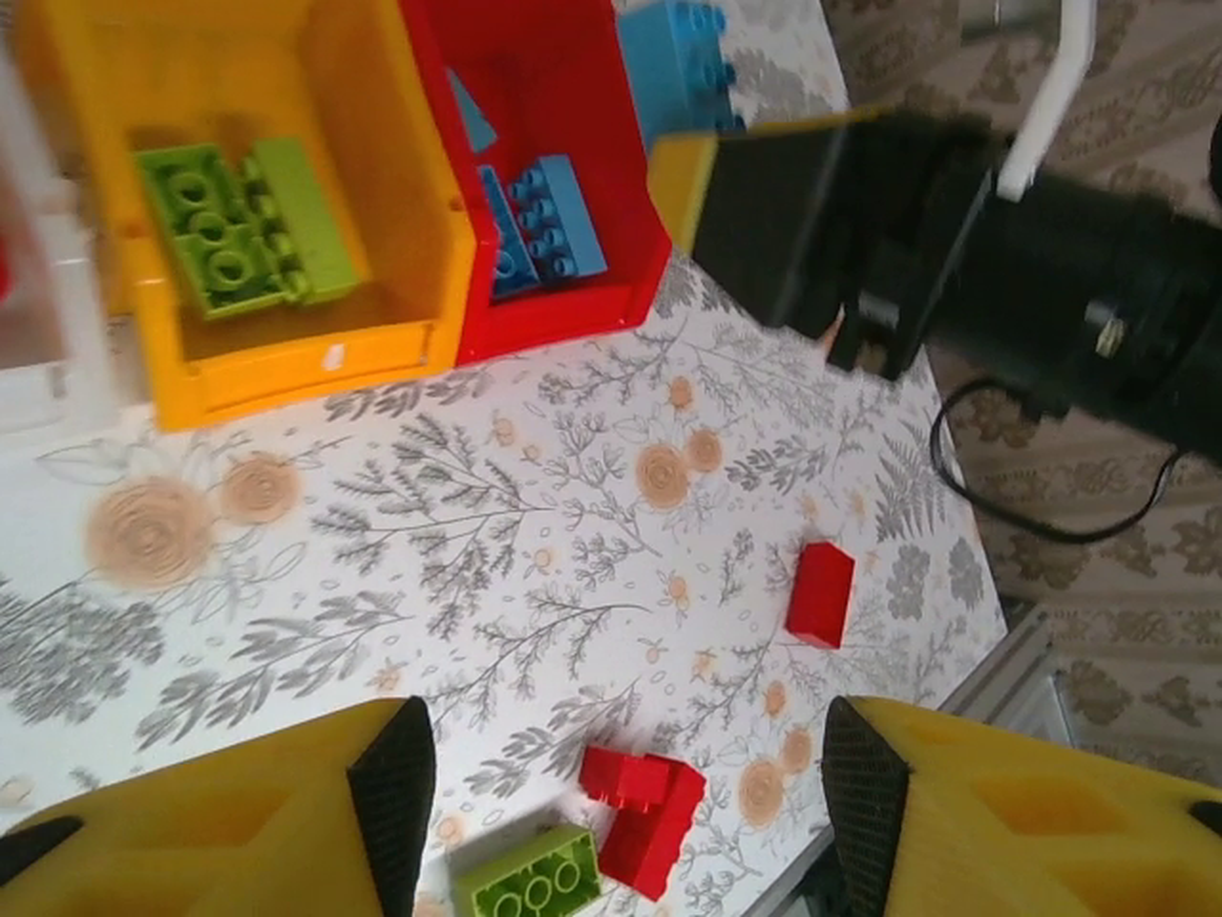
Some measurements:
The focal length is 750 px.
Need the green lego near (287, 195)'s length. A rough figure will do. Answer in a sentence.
My estimate is 67 mm.
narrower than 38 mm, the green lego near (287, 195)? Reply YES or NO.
YES
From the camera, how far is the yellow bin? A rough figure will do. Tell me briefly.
Maybe 294 mm.
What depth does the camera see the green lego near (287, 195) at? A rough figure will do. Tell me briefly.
295 mm.
